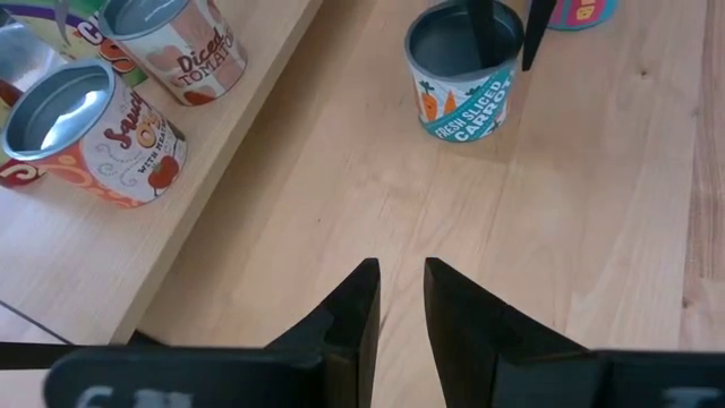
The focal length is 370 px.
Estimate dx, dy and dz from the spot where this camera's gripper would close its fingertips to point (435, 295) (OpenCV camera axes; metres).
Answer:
(0.007, 0.002, -0.021)

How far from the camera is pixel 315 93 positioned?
29.1cm

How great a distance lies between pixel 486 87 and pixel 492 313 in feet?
0.538

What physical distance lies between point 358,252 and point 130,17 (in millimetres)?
199

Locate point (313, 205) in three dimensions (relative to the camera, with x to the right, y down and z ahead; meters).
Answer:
(-0.036, -0.002, 0.249)

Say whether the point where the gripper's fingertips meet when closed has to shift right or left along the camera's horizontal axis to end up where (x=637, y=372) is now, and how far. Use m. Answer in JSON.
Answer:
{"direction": "right", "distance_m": 0.016}

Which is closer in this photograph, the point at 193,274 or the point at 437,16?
the point at 437,16

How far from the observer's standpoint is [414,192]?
0.238 meters

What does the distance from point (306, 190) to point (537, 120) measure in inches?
6.33

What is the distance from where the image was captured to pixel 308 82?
0.297 m

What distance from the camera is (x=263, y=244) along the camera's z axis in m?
0.245

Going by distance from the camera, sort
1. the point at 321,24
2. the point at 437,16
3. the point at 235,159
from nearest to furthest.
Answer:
the point at 437,16 → the point at 235,159 → the point at 321,24

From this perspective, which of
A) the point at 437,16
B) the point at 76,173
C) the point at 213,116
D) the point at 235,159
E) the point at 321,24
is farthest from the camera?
the point at 321,24

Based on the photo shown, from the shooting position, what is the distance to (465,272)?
0.211m

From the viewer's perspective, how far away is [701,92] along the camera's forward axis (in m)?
0.221

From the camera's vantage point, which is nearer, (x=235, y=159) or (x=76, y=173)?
(x=76, y=173)

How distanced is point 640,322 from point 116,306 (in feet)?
0.898

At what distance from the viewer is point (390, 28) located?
301mm

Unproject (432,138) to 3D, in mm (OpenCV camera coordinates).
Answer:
(45, -47, 251)

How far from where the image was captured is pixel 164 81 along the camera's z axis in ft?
0.738

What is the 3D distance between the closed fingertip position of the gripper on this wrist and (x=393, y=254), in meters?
0.115

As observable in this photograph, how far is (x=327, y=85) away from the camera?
29.1 centimetres

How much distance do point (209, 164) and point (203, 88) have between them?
0.170 feet

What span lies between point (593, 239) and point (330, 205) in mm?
158

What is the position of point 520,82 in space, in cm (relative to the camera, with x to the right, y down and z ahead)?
(10.8, -8.8, 25.4)

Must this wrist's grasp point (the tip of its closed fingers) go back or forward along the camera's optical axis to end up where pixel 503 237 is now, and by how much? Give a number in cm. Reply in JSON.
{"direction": "forward", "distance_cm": 10.5}

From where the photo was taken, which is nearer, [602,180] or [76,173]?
[76,173]
